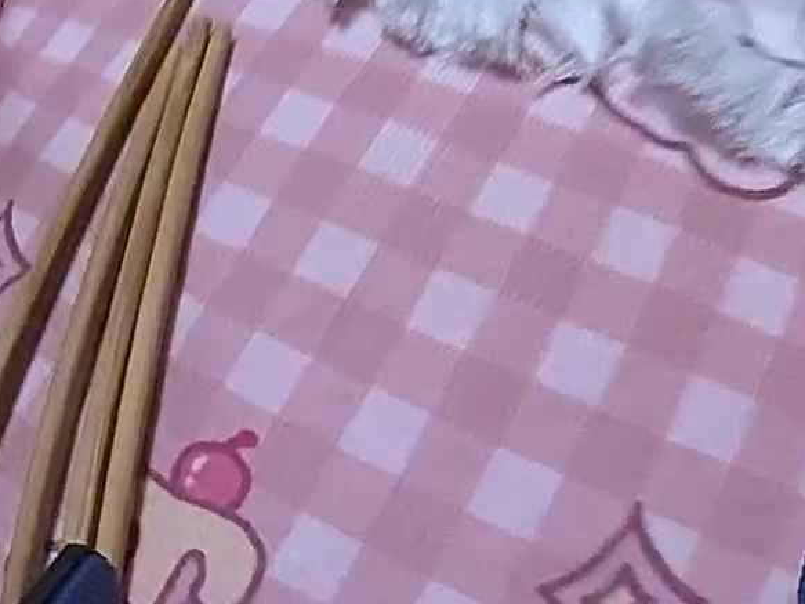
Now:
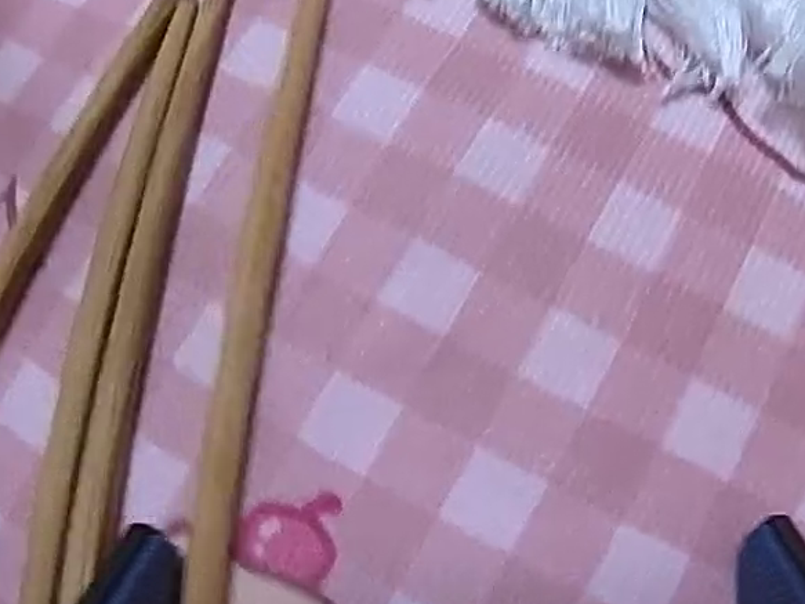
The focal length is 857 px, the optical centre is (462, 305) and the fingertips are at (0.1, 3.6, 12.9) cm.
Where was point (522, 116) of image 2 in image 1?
[416, 117]
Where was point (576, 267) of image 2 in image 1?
[458, 235]
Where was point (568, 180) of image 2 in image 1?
[453, 165]
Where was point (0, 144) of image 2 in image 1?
[2, 176]
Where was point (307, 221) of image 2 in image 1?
[238, 216]
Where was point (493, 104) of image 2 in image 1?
[392, 109]
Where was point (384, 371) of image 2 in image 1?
[296, 329]
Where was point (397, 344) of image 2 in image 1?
[305, 307]
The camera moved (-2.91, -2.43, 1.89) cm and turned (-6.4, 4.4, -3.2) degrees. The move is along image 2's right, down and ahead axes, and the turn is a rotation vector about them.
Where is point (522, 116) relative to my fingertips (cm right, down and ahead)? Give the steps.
Same point in image 1: (416, 117)
Lens distortion: small
Without the rotation = (416, 117) rotated by (6.4, -4.4, 3.2) degrees = (361, 8)
Parallax in x = 361 − 522 = -161 px
Pixels from centre = 361 − 462 = -101 px
Depth = (focal length × move right − pixels from centre × move ahead) ÷ parallax = (857 × (-2.91) − (-101) × 1.89) ÷ (-161) = (-2493.87 − (-190.89)) ÷ (-161) = -2302.98 ÷ (-161) = 14.3 cm
Right of the camera = (x − centre x) × depth ÷ focal length = (522 − 462) × 14.3 ÷ 857 = 1.0 cm
Down from the camera = (y − centre y) × depth ÷ focal length = (116 − 305) × 14.3 ÷ 857 = -3.2 cm
From the fingertips = (right, down, depth) − fingertips = (1.0, -3.2, 14.3) − (0.1, 3.6, 12.9) = (0.9, -6.8, 1.4) cm
Would closing now pinch that exact spot? no
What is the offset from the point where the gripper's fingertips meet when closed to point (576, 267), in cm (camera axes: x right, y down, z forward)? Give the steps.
Same point in image 1: (458, 235)
Lens distortion: small
Without the rotation = (458, 235) rotated by (6.4, -4.4, 3.2) degrees = (398, 135)
Parallax in x = 398 − 576 = -178 px
Pixels from centre = 398 − 462 = -64 px
Depth = (focal length × move right − pixels from centre × move ahead) ÷ parallax = (857 × (-2.91) − (-64) × 1.89) ÷ (-178) = (-2493.87 − (-120.96)) ÷ (-178) = -2372.91 ÷ (-178) = 13.3 cm
Right of the camera = (x − centre x) × depth ÷ focal length = (576 − 462) × 13.3 ÷ 857 = 1.8 cm
Down from the camera = (y − centre y) × depth ÷ focal length = (267 − 305) × 13.3 ÷ 857 = -0.6 cm
From the fingertips = (right, down, depth) − fingertips = (1.8, -0.6, 13.3) − (0.1, 3.6, 12.9) = (1.7, -4.2, 0.4) cm
Would closing now pinch that exact spot? no
